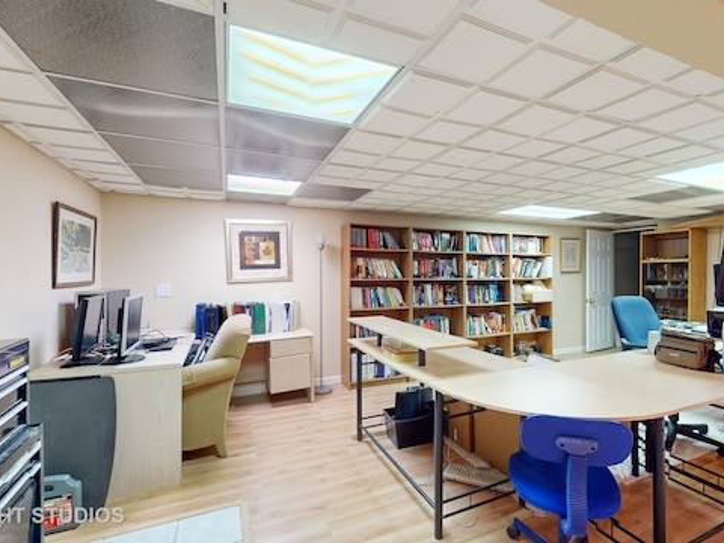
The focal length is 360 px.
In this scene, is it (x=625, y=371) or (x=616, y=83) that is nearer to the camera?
(x=616, y=83)

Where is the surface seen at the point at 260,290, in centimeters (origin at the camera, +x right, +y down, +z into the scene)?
(-117, 22, 440)

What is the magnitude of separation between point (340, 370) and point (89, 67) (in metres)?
3.86

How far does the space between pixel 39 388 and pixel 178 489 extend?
103 cm

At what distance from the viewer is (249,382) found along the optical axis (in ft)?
14.1

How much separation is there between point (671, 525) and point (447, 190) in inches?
117

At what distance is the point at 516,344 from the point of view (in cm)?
561

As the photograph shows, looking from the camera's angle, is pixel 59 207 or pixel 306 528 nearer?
pixel 306 528

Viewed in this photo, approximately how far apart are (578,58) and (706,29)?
415 mm

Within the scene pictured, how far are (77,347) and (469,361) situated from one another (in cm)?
261

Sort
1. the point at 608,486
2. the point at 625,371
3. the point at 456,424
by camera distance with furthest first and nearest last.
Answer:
the point at 456,424
the point at 625,371
the point at 608,486

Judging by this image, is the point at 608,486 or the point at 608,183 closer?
the point at 608,486

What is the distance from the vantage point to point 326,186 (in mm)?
3495

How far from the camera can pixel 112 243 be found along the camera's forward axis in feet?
12.8

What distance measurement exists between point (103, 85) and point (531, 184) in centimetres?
322

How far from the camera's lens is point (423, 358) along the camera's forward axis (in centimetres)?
230

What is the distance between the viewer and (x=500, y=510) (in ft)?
6.92

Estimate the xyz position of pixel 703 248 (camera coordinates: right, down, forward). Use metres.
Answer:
(5.02, -0.34, 4.92)

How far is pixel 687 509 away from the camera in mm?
2011

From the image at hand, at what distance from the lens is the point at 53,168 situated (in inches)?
112

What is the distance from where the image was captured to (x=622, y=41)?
126 centimetres

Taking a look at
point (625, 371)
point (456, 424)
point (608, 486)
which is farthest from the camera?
point (456, 424)

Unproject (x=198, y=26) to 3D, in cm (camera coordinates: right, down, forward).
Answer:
(-54, -83, 128)
